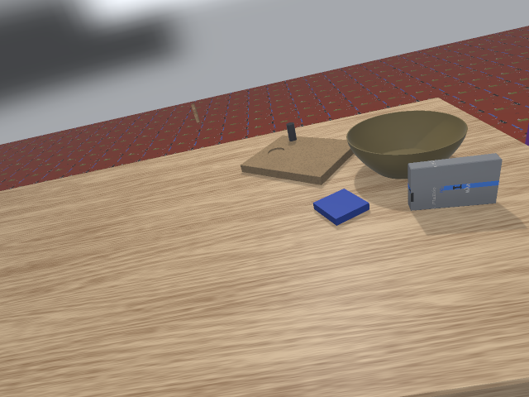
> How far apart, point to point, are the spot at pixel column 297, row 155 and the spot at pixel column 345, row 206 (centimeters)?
17.3
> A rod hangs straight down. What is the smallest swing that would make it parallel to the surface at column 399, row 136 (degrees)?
39
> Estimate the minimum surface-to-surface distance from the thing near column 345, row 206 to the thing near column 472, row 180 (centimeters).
4.5
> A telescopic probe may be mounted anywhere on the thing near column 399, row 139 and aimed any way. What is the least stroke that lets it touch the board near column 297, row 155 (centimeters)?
2.7
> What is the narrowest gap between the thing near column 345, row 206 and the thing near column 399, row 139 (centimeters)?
4.6
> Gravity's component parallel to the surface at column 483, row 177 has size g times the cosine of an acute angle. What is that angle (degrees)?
0
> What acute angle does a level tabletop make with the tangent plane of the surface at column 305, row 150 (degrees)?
0
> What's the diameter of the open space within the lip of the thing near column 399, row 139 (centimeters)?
15.0
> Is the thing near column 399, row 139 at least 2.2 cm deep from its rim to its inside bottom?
Yes
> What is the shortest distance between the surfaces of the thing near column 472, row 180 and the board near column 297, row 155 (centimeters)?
12.6
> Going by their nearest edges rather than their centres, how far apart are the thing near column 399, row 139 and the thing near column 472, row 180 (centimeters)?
2.5
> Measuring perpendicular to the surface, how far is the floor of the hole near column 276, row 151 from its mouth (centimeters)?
0.3
